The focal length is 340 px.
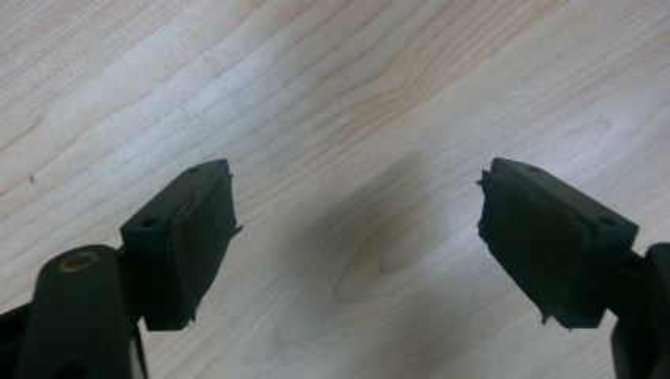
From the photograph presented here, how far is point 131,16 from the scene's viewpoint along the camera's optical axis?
0.451 feet

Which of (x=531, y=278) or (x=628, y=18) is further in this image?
(x=628, y=18)

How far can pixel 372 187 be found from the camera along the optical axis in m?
0.136

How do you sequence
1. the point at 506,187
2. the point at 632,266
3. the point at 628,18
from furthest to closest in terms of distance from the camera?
the point at 628,18 → the point at 506,187 → the point at 632,266

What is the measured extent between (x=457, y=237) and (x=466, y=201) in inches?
0.59

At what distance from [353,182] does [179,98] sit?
0.078 m

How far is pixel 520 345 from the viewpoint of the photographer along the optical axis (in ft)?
0.445

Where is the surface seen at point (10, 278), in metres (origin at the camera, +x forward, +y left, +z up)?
(0.140, 0.134, -0.037)

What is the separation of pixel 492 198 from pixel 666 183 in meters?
0.090

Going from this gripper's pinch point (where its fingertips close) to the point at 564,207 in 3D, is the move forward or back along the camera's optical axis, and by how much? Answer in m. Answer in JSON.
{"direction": "back", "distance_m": 0.034}

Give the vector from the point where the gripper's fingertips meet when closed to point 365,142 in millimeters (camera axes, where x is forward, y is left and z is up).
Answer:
(28, -7, 14)

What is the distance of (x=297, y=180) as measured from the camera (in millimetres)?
137

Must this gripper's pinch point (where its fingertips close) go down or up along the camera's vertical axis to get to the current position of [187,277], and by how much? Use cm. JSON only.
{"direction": "down", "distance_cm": 2.4}

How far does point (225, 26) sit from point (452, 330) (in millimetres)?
152

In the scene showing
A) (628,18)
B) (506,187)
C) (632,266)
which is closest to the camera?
(632,266)

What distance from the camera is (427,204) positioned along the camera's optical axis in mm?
136

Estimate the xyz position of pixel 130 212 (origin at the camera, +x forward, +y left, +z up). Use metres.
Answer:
(0.139, 0.083, -0.009)

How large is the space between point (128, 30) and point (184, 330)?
0.406 feet

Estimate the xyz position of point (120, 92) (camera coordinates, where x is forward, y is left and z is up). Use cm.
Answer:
(13.8, 8.7, 4.0)

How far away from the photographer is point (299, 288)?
5.41 inches

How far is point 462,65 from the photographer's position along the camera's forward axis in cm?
13.5

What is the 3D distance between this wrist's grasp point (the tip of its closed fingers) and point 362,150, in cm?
3.1

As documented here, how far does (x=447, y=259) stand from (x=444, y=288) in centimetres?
1.1

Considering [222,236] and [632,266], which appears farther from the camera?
[222,236]

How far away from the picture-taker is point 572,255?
7.0 centimetres

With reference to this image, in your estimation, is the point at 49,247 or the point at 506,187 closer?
the point at 506,187

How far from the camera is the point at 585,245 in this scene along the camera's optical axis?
0.220 feet
